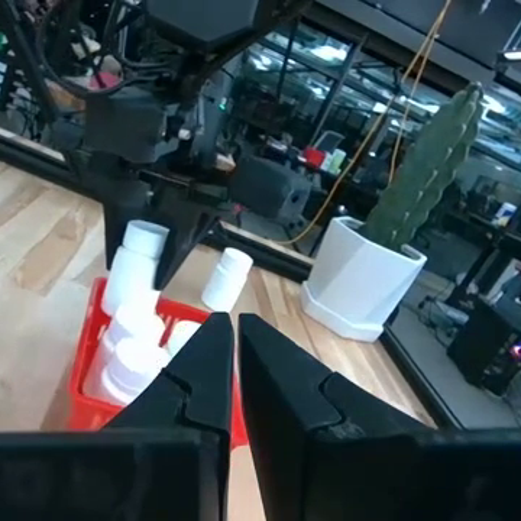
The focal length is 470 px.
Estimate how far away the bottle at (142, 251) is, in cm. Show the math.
Actual size ≈ 5.5 cm
Endpoints: (129, 301), (151, 223)
Size in the image = √((151 - 129)² + (301 - 223)²) = 81 px
Depth = focal length · actual size / size in the image = 470 · 5.5 / 81 = 31.9 cm
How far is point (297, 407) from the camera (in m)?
0.065
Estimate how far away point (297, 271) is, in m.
0.787
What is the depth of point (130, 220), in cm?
32.2
